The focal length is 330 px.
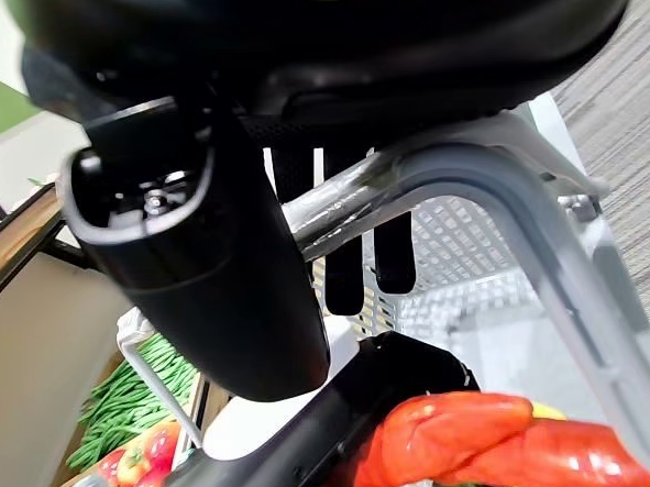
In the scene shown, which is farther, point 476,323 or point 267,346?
point 476,323

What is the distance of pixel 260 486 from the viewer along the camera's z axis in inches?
5.13

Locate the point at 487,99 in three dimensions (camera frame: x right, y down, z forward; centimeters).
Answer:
(2.9, -2.5, 6.0)

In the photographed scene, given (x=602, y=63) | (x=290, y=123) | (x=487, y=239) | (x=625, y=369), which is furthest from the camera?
(x=602, y=63)

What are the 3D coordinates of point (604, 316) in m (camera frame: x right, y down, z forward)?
(0.071, 0.019, 0.085)

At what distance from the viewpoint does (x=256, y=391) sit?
74mm

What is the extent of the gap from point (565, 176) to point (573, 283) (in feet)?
0.090

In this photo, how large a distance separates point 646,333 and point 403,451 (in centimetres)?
9.2

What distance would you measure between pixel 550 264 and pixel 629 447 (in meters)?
0.070

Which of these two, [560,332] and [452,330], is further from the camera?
[452,330]

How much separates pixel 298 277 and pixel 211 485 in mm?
123

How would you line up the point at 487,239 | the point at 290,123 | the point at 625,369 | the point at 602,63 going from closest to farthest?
the point at 290,123 < the point at 625,369 < the point at 487,239 < the point at 602,63

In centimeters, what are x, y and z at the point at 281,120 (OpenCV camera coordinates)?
(-0.8, -2.4, 6.3)

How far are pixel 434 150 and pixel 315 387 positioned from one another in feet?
0.208

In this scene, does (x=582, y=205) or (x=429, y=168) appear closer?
(x=429, y=168)

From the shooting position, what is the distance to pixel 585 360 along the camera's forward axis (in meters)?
0.088

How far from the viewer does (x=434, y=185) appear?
7.2 centimetres

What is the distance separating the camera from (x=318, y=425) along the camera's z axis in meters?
0.145

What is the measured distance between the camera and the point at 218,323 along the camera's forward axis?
0.188 ft

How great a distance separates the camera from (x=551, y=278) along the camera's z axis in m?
0.083

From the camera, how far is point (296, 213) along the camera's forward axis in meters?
0.084

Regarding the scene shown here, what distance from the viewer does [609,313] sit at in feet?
0.280

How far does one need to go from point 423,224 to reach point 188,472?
0.272 m
